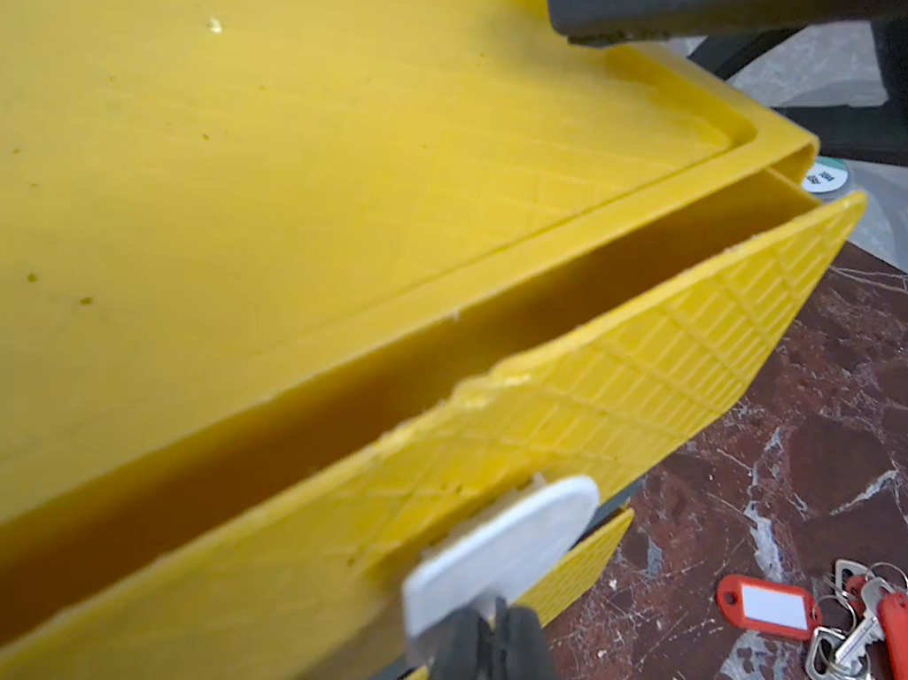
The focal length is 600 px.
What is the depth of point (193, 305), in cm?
8.3
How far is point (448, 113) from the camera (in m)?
0.123
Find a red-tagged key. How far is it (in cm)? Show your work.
Location: (758, 605)
Edges: (717, 596), (820, 618)
Span in the image = sqrt((820 - 717)**2 + (618 - 596)**2) = 105 px
Actual span ~ 4.9 cm
Depth = focal length * actual span / span in the image = 600 * 4.9 / 105 = 28.0 cm
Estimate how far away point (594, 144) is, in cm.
12.0
